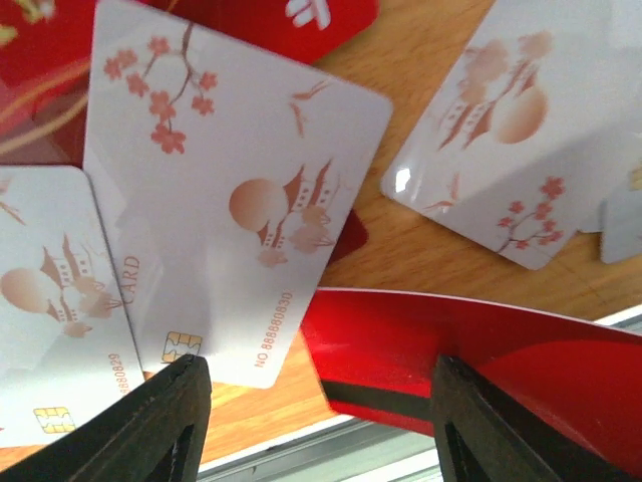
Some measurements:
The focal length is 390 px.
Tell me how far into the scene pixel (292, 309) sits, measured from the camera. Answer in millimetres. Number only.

105

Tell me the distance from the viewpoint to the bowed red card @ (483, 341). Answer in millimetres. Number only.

96

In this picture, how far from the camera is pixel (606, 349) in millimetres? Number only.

87

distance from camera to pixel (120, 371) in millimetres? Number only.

107

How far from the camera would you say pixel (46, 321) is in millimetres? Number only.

94

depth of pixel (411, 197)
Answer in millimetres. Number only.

93

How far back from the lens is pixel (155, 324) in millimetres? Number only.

100

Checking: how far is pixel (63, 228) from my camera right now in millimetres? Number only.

83

